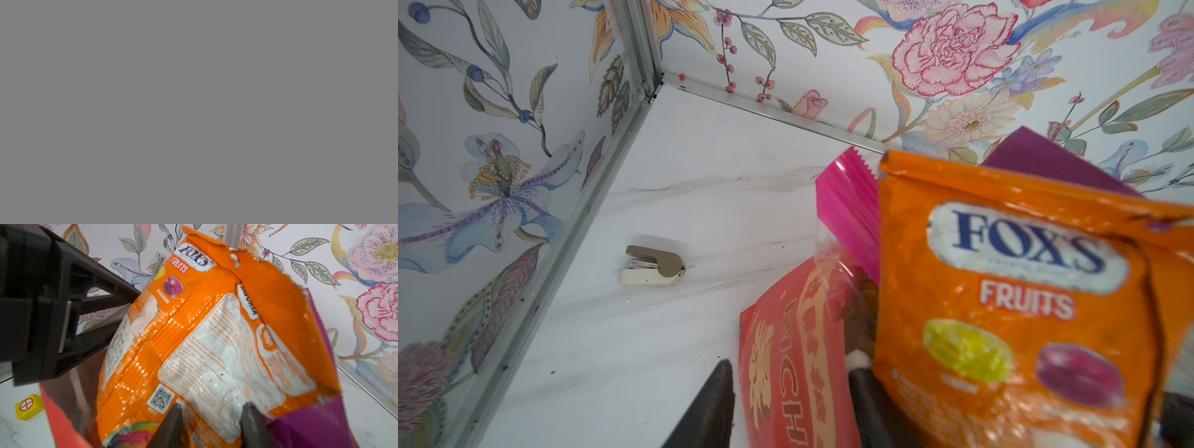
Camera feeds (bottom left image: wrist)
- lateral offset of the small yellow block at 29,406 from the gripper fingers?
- 334 millimeters to the left
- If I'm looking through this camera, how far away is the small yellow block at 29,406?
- 313 millimeters
